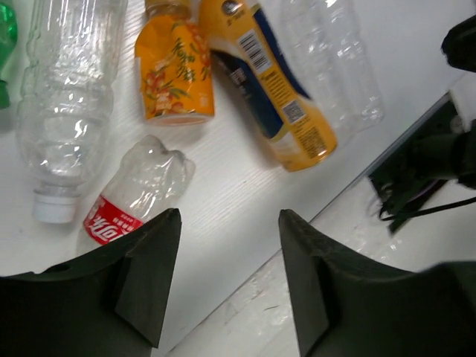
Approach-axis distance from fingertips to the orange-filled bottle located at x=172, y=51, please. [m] Approx. 0.15 meters.
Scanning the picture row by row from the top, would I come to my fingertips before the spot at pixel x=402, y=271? Yes.
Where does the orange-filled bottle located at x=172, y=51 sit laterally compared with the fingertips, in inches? Left by 2 inches.
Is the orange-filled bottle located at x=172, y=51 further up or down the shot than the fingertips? Up.
